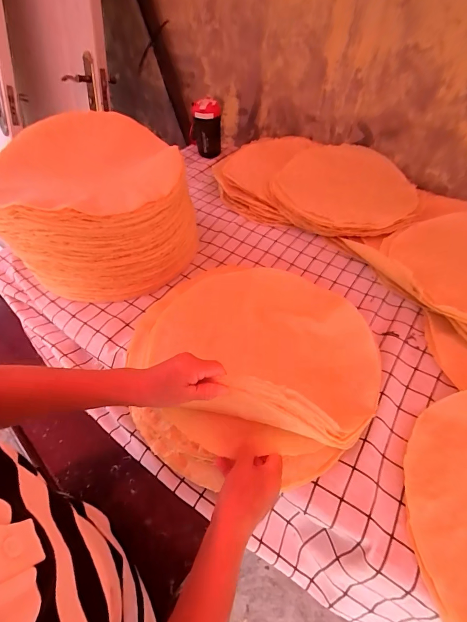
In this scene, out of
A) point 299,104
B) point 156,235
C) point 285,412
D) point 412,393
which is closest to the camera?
point 285,412

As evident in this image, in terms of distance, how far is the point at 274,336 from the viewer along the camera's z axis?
0.518 meters

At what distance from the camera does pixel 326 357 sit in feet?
1.596

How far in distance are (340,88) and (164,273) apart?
0.738m

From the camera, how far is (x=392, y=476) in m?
0.398

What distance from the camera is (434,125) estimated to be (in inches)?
29.58

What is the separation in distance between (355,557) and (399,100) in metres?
0.962

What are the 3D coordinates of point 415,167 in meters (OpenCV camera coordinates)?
(0.505, -0.398, 0.830)

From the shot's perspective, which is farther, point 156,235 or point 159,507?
point 156,235

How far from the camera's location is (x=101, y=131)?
2.099 ft

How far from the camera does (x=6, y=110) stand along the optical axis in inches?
44.03

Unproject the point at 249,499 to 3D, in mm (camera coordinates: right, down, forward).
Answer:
(17, 194, 308)

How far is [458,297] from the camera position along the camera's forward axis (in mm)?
526

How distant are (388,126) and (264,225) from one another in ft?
1.501

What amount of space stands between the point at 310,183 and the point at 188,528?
795 millimetres

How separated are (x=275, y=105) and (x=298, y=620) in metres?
1.573

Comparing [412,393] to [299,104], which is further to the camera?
[299,104]

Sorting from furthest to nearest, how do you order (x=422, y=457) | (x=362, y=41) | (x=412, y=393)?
(x=362, y=41) → (x=412, y=393) → (x=422, y=457)

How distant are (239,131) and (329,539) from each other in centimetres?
119.0

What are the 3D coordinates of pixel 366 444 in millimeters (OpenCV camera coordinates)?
(183, 184, 414)

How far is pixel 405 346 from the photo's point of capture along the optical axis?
0.523m

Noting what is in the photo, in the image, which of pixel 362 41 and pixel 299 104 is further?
pixel 299 104

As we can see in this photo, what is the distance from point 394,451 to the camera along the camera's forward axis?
41.8 cm
